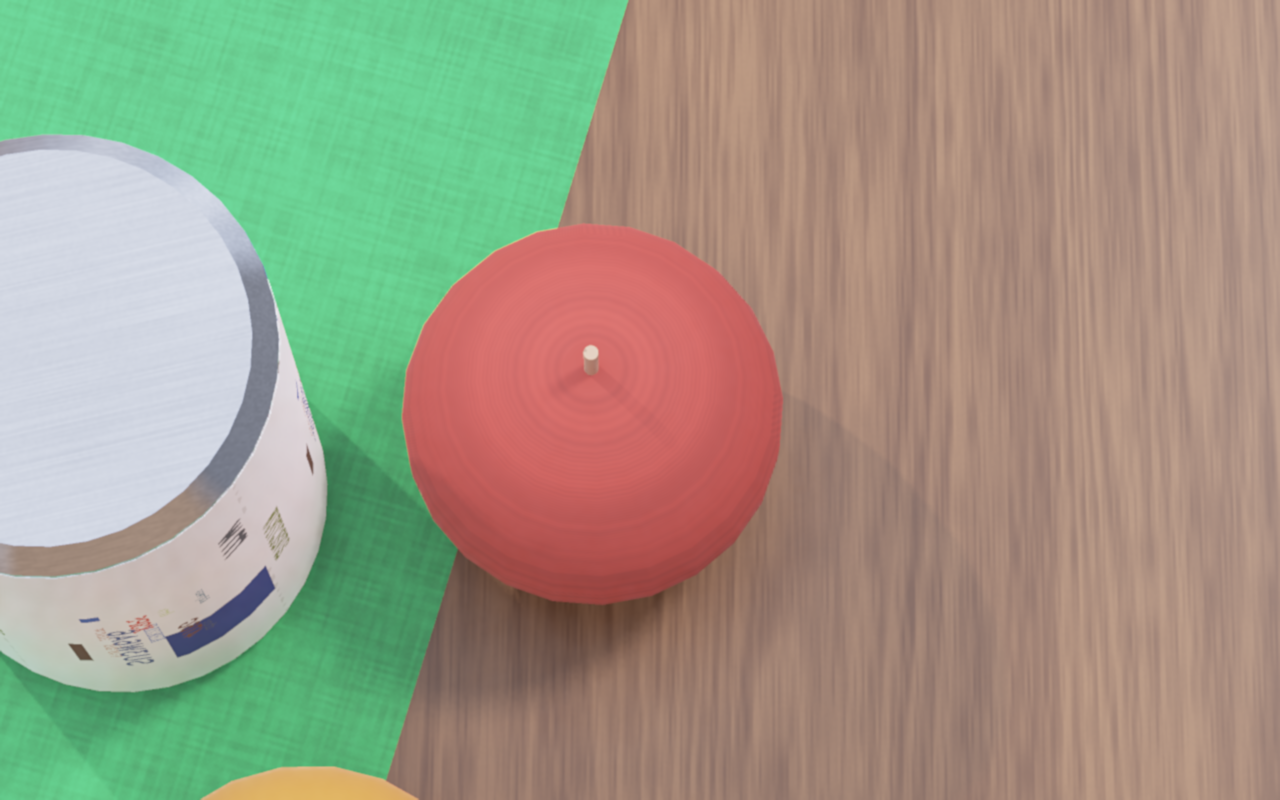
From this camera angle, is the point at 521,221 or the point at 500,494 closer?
the point at 500,494

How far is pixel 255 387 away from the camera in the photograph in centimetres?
60.6

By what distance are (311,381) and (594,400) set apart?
0.086 m

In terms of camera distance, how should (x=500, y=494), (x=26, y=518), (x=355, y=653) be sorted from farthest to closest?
(x=355, y=653) > (x=500, y=494) > (x=26, y=518)

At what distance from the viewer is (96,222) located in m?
0.612

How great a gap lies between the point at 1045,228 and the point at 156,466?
0.204 metres

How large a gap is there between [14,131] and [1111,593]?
0.228 metres

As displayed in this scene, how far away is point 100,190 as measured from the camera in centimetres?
61.3

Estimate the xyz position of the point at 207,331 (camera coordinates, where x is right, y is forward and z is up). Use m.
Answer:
(-0.069, 0.607, 0.011)

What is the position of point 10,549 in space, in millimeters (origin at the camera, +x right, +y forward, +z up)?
(-99, 598, -24)

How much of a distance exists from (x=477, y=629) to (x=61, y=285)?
5.18 inches

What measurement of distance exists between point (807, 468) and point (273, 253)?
110 millimetres

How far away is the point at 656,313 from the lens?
659 millimetres

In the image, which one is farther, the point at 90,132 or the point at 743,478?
the point at 90,132

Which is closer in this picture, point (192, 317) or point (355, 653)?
point (192, 317)

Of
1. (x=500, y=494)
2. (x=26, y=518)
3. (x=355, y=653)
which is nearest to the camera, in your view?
(x=26, y=518)

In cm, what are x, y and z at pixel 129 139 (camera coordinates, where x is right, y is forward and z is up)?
(-9.8, 73.1, 5.0)

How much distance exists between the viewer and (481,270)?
674 millimetres

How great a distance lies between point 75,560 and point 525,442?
0.296ft

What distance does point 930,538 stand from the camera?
712 mm

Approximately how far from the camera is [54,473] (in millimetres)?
601

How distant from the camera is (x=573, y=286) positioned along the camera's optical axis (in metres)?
0.661

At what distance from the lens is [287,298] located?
723mm
